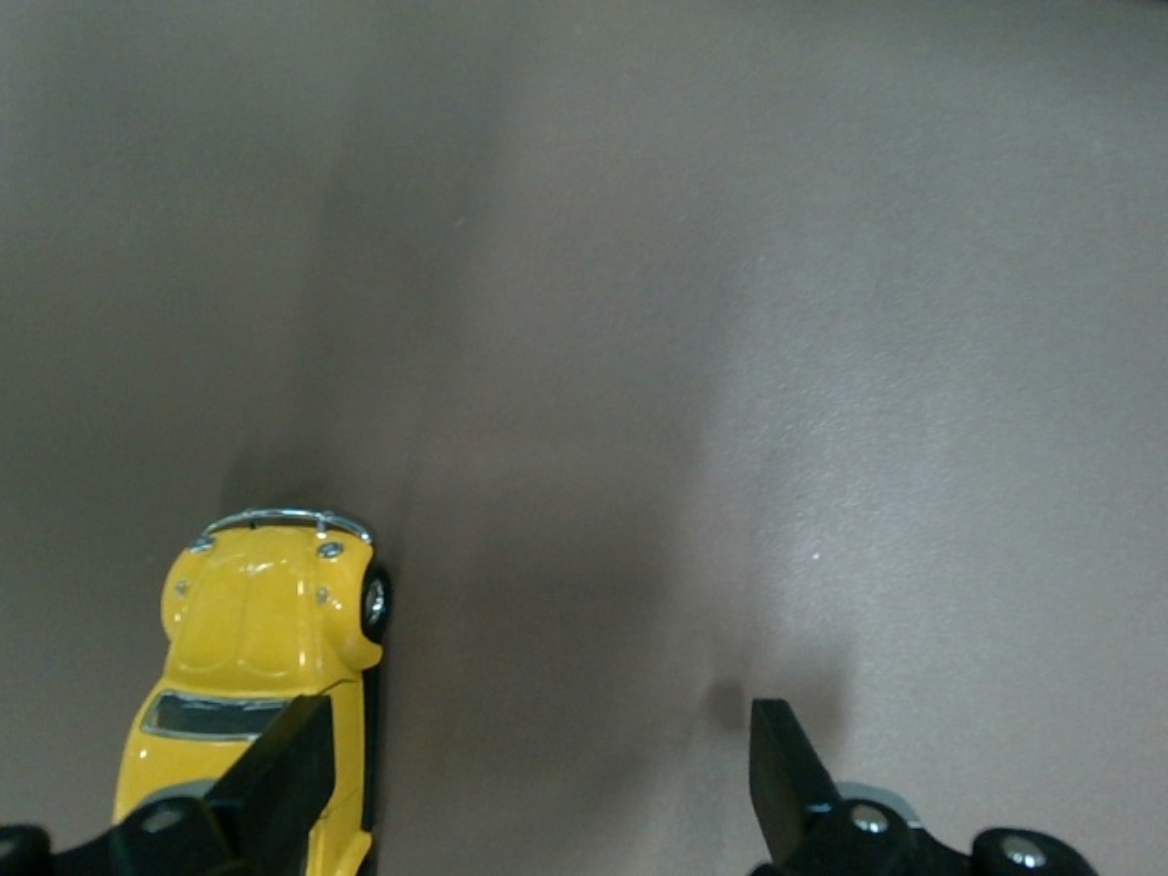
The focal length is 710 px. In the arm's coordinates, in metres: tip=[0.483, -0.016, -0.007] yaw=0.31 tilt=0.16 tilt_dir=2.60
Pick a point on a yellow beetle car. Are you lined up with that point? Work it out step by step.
Yellow beetle car: pixel (278, 594)
Going straight down, the gripper lands at: (545, 713)
Gap right in the image ≈ -0.054 m
Gap up in the image ≈ 0.031 m
Image right, in the arm's axes = (cos(yaw), sin(yaw)) = (cos(0.31), sin(0.31)) = (0.952, 0.305)
Image up, in the arm's axes = (-sin(yaw), cos(yaw)) = (-0.305, 0.952)
Move = gap right · image right + gap up · image up = -0.054 · (0.952, 0.305) + 0.031 · (-0.305, 0.952) = (-0.061, 0.013) m
New position = tip + move = (0.483, -0.016) + (-0.061, 0.013) = (0.422, -0.003) m
Length of the move = √((-0.061)² + 0.013²) = 0.062 m
Lined up (within 0.02 m)? 0.062 ≥ 0.02, so no
